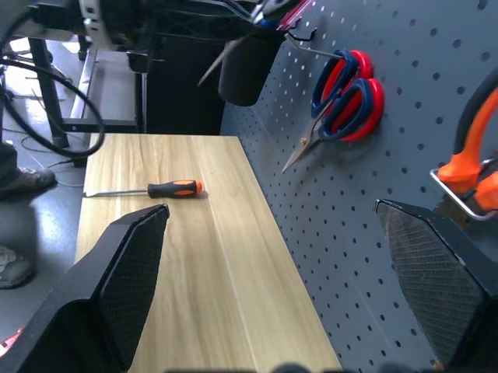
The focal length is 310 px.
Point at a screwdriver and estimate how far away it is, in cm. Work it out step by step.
Position in the image: (180, 188)
Opposite edges: (83, 196), (203, 186)
Size in the image = √((203 - 83)² + (196 - 186)²) = 120 px
True size ≈ 17.8 cm
Depth = focal length × true size / size in the image = 310 × 17.8 / 120 = 46.0 cm
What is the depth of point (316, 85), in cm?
33.8
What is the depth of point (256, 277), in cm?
40.9
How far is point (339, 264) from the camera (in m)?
0.34
